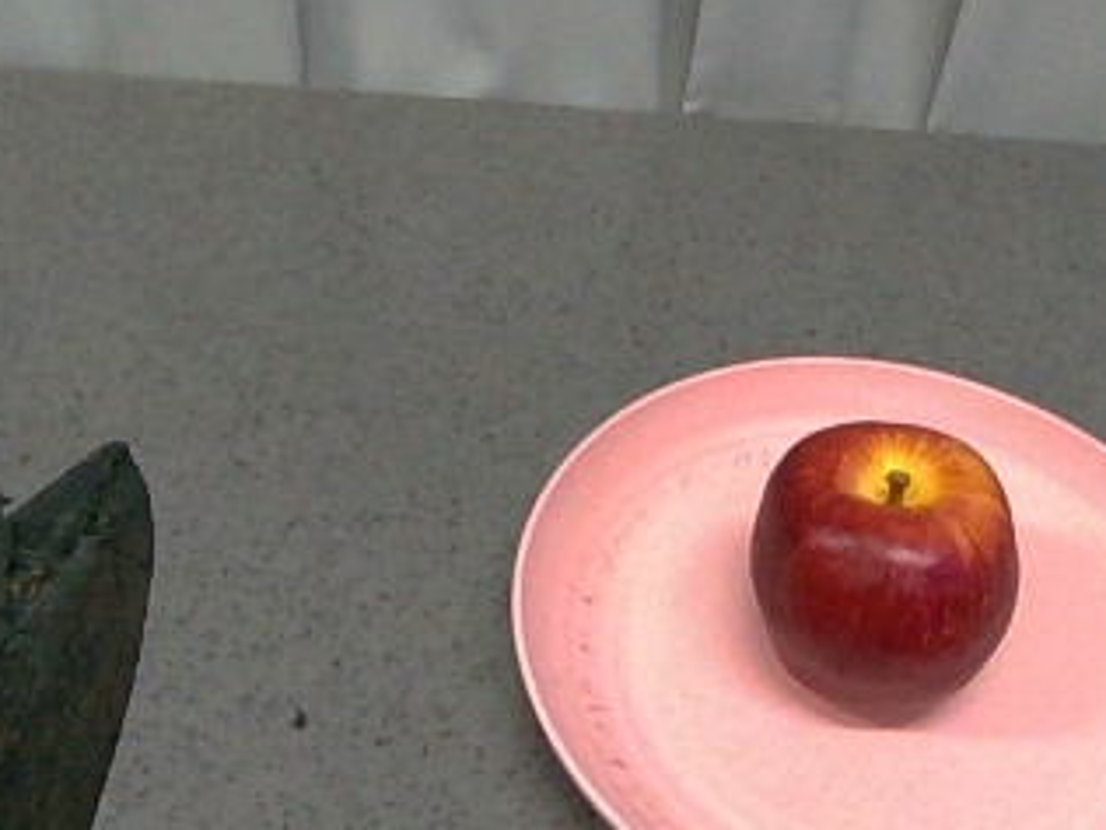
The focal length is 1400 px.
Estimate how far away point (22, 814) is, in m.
0.080
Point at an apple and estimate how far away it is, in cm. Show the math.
Position in the image: (883, 562)
Edge pixels: (883, 422), (883, 719)
Span in the image = 719 - 422 = 297 px
Real span ~ 8.4 cm
Depth = focal length * real span / span in the image = 1400 * 8.4 / 297 = 39.6 cm
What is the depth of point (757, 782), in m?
0.394
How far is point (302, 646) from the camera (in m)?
0.432
